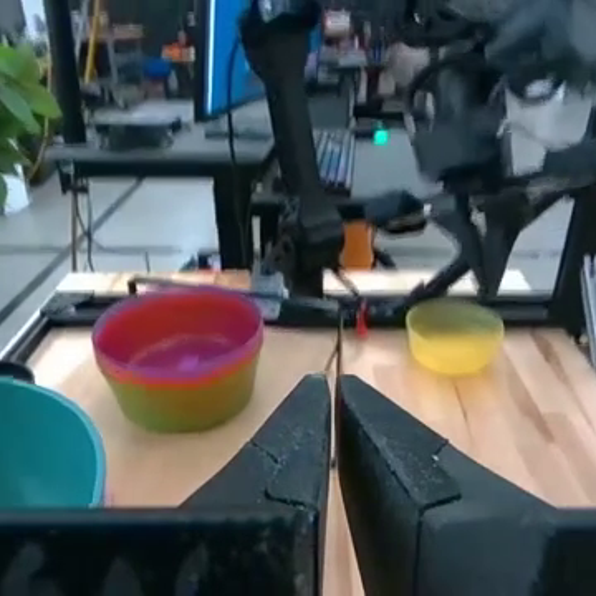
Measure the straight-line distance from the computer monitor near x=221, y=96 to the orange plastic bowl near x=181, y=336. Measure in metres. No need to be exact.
about 0.65 m
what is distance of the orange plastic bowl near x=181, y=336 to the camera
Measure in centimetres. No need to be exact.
about 43 cm
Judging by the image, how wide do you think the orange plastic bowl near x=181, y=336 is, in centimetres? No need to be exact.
about 10 cm
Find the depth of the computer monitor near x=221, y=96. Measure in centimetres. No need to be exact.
about 94 cm
